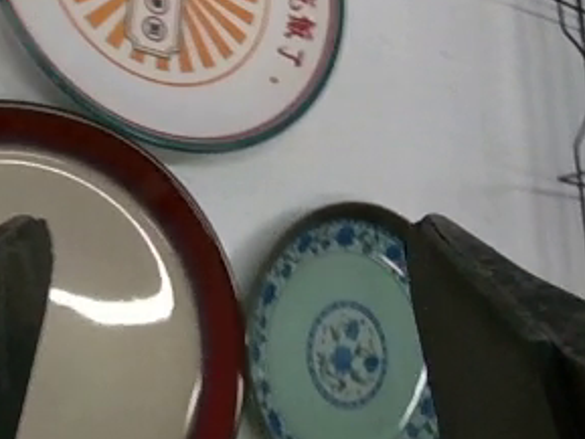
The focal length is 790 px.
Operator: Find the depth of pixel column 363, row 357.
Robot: 42.0 centimeters
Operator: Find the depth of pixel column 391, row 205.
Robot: 45.2 centimeters
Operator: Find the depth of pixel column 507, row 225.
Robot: 51.1 centimeters
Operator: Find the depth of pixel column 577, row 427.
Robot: 7.9 centimeters
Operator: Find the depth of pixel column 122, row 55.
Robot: 35.8 centimeters
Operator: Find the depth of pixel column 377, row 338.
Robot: 42.7 centimeters
